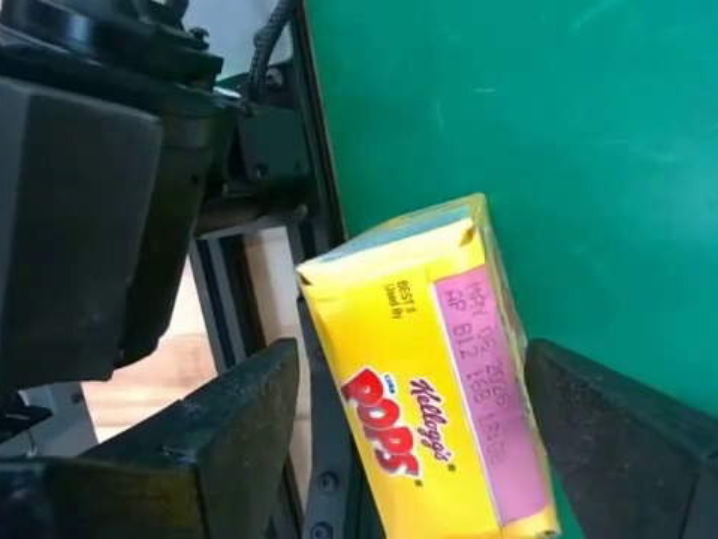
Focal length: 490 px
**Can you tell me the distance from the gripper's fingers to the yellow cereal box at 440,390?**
13 millimetres, roughly.

